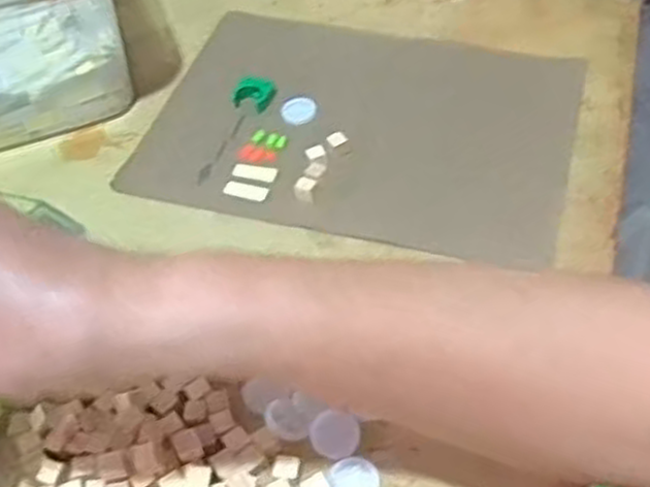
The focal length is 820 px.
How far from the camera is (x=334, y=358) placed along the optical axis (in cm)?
27.5

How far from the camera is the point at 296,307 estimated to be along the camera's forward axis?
269mm

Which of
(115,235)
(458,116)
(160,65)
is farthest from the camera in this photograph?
(160,65)

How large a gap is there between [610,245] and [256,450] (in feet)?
0.760

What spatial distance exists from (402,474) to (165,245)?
0.637ft

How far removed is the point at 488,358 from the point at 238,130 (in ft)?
1.080

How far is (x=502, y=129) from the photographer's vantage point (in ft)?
1.780

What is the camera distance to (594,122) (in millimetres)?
540

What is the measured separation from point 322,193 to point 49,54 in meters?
0.236

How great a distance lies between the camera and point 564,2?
2.067 feet

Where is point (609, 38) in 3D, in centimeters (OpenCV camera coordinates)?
(20.9, -15.0, 60.0)

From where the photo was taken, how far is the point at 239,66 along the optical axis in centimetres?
60.2

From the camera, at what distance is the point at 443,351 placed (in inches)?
10.78

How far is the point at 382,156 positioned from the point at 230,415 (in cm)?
20.6

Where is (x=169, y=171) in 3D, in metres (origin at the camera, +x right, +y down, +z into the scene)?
(-0.102, -0.047, 0.538)

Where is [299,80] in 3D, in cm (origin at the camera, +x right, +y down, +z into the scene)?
(-1.8, -11.7, 58.6)

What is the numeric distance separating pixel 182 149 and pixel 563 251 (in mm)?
256

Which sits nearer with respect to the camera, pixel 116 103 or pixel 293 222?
pixel 293 222

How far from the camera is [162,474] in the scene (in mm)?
383

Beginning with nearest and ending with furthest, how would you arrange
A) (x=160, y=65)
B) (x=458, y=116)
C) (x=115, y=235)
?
(x=115, y=235) → (x=458, y=116) → (x=160, y=65)

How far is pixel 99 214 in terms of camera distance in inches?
19.98

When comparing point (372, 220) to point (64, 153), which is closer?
point (372, 220)
